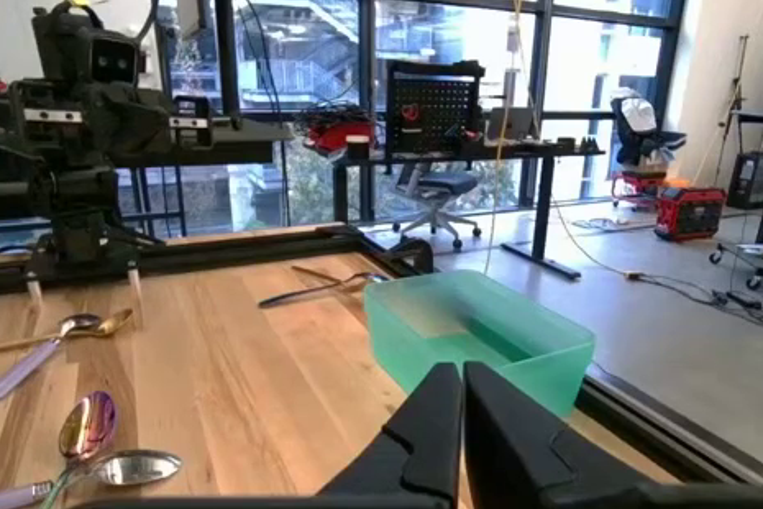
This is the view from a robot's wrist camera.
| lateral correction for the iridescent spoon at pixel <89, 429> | Left. |
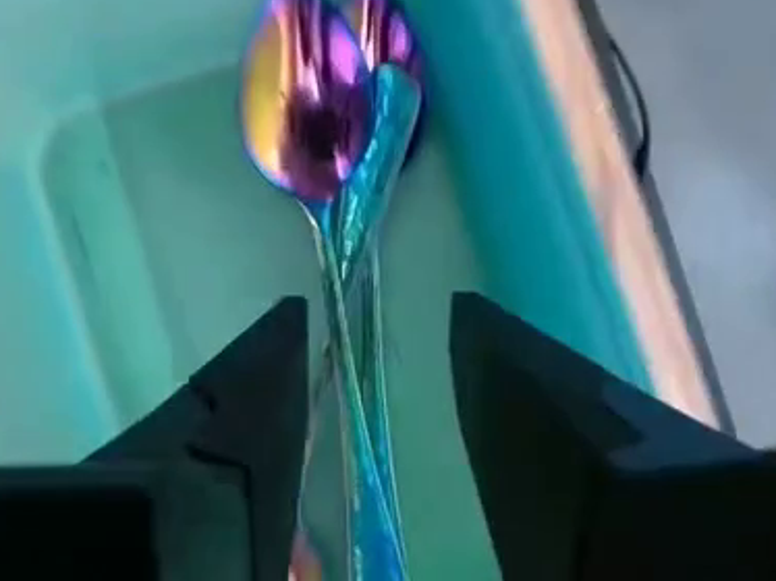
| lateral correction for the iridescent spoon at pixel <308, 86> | Left. |
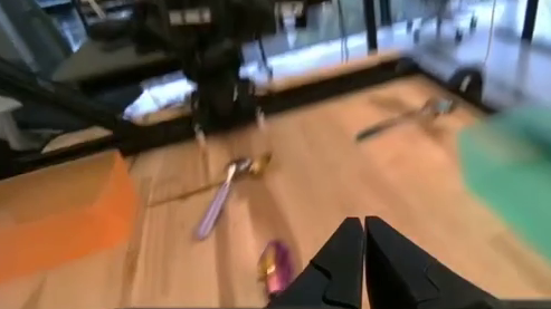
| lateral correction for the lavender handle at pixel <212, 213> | Left. |
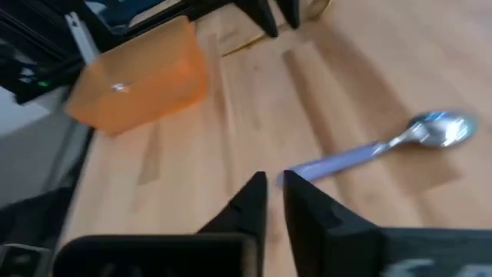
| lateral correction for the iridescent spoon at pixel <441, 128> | Right. |
